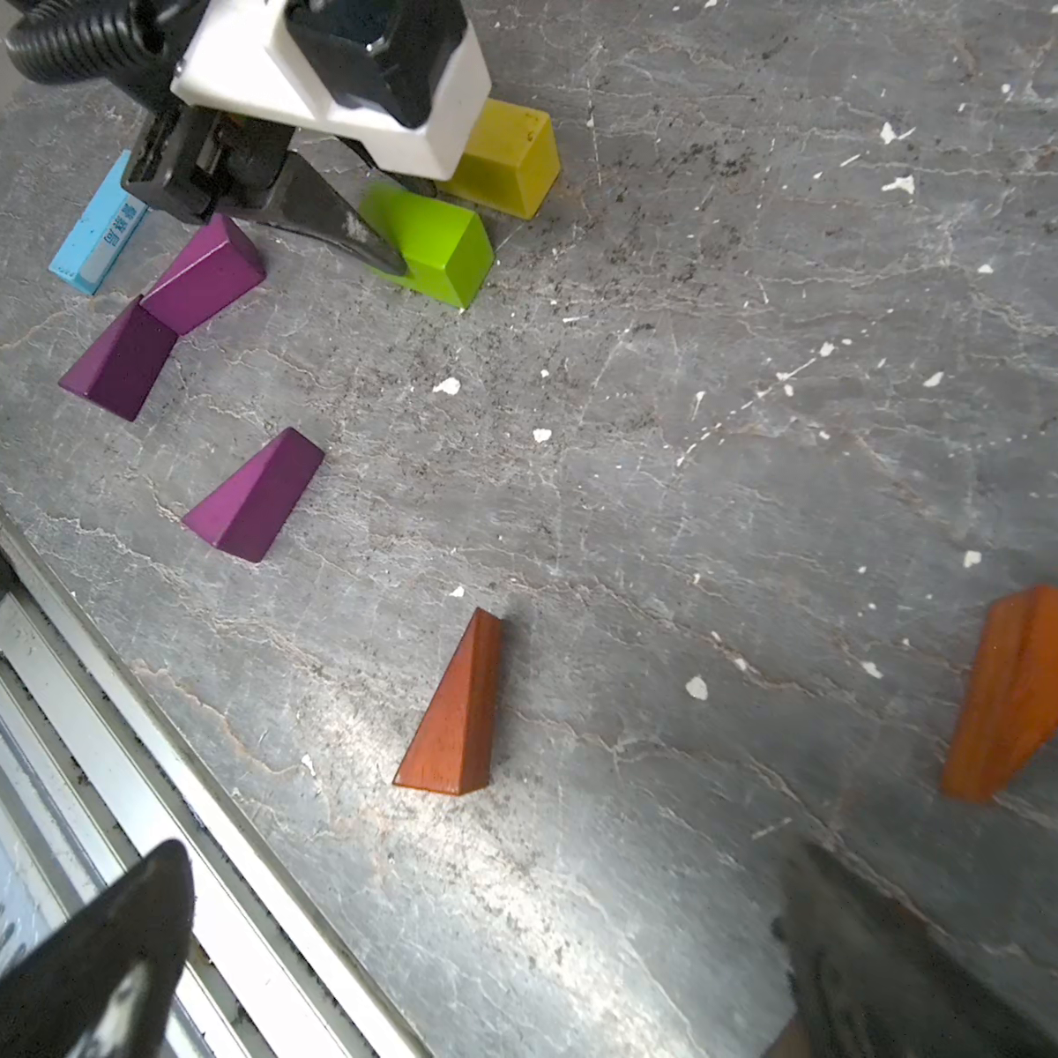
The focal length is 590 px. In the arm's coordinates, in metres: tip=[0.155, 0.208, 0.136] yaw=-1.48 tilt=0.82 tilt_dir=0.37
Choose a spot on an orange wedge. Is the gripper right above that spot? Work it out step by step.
Orange wedge: pixel (1037, 688)
Where the gripper would land: (602, 799)
Gap right in the image ≈ 0.121 m
Gap up in the image ≈ 0.031 m
Image right, in the arm's axes = (cos(yaw), sin(yaw)) = (cos(-1.48), sin(-1.48)) = (0.091, -0.996)
Image up, in the arm's axes = (-sin(yaw), cos(yaw)) = (0.996, 0.091)
Move = gap right × image right + gap up × image up = 0.121 × (0.091, -0.996) + 0.031 × (0.996, 0.091) = (0.042, -0.118) m
Target = tip + move = (0.155, 0.208) + (0.042, -0.118) = (0.197, 0.090) m
Distance to move = √(0.042² + (-0.118)²) = 0.125 m
Lined up (within 0.02 m)? 0.125 ≥ 0.02, so no
